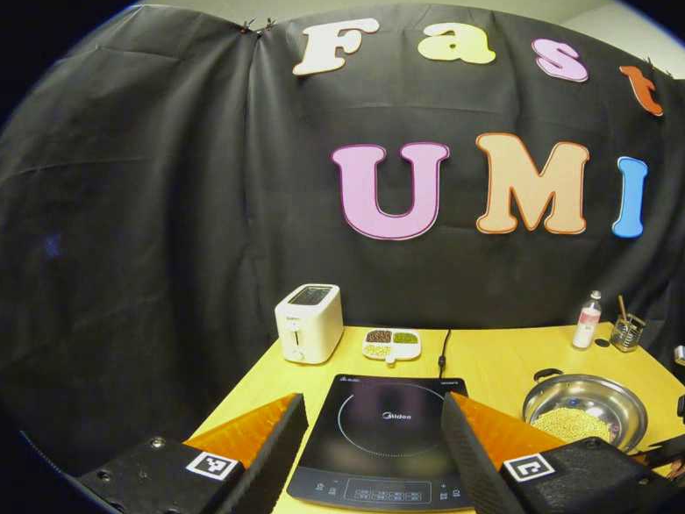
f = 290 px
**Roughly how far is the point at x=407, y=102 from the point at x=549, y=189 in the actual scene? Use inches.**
18.4in

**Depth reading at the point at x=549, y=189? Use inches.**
22.8in

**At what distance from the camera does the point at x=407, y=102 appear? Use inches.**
25.3in

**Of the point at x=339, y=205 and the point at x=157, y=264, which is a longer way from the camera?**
the point at x=339, y=205

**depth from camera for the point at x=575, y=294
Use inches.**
24.4in

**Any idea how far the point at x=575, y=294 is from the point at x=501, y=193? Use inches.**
16.8in

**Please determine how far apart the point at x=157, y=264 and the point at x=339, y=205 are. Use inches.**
20.1in

